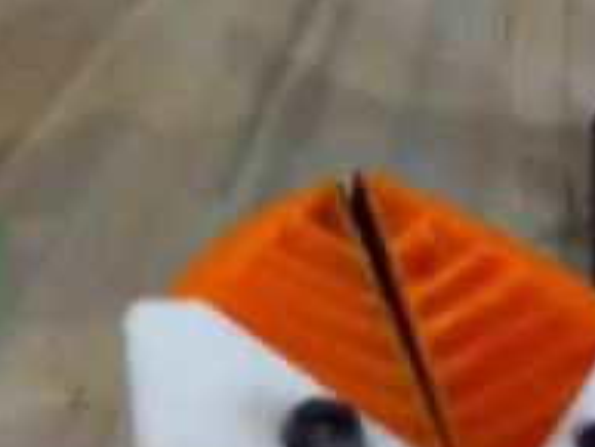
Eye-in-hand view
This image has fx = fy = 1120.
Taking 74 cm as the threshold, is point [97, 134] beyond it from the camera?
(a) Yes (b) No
(b)

